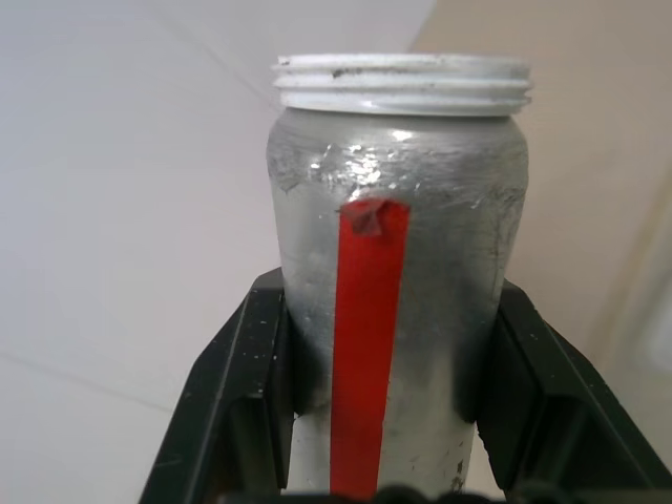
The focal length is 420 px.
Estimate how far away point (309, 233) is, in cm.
6.3
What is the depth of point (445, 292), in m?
0.062
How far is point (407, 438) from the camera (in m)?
0.072
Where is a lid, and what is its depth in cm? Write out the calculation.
Pixel: (410, 84)
Edge pixels: (275, 80), (529, 87)
Span in the image = √((529 - 275)² + (87 - 80)²) = 254 px
Actual span ≈ 3.7 cm
Depth = focal length × actual span / span in the image = 420 × 3.7 / 254 = 6.1 cm
